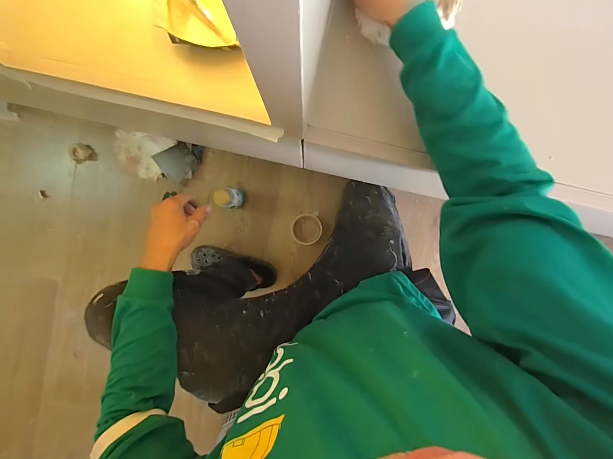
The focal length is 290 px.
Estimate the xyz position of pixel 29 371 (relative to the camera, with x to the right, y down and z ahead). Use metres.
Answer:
(-0.867, 0.444, 0.915)

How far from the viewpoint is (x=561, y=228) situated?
245mm

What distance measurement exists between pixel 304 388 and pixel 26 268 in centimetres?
104.3

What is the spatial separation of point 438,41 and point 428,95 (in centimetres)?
4.9

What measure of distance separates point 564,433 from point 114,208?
3.464 ft

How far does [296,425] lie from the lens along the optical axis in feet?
0.860

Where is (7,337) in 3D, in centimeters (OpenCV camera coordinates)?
(-93.2, 33.7, 91.2)

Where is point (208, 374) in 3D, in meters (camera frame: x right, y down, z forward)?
(-0.167, 0.247, 0.499)

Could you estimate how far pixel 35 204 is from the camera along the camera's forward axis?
0.885 meters

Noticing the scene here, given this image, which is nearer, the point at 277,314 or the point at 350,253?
the point at 277,314

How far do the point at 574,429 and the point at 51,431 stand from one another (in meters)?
1.428

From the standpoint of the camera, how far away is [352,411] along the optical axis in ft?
0.833

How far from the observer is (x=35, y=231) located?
2.885ft

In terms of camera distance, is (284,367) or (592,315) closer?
(592,315)

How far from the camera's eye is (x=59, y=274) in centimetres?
88.9

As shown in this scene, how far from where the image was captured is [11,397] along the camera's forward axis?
0.929 meters

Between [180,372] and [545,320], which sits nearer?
[545,320]

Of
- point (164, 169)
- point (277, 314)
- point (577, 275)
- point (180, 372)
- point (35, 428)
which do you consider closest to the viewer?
point (577, 275)

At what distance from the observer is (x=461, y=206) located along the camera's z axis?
0.319 m

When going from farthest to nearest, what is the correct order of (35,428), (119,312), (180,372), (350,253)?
1. (35,428)
2. (350,253)
3. (180,372)
4. (119,312)

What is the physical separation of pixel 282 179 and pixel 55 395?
103.0cm

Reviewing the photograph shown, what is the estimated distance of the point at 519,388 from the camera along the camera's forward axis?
0.647 feet

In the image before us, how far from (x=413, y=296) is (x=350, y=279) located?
0.125 meters
